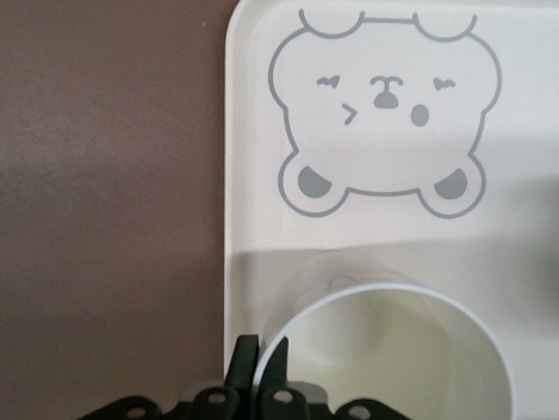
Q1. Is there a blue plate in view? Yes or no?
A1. No

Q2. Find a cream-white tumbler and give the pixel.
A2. (405, 372)

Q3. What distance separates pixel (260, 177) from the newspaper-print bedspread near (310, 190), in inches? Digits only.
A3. Not in view

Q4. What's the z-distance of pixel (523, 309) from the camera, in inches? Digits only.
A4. 8.3

